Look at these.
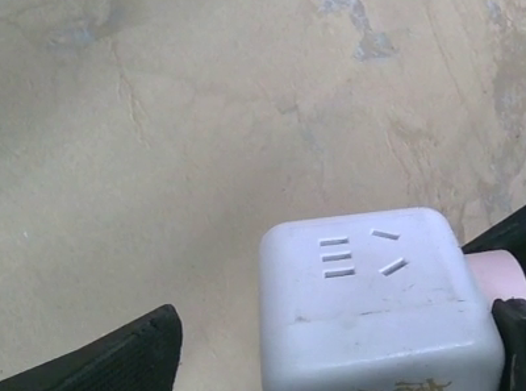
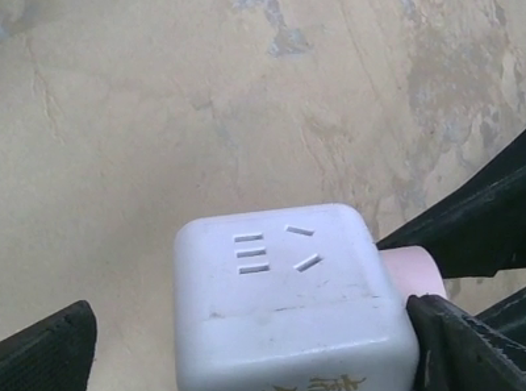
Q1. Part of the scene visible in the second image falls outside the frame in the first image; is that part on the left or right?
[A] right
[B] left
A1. [A] right

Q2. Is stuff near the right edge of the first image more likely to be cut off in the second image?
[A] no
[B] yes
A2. [A] no

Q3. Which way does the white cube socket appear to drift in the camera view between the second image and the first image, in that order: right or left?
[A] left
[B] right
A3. [B] right

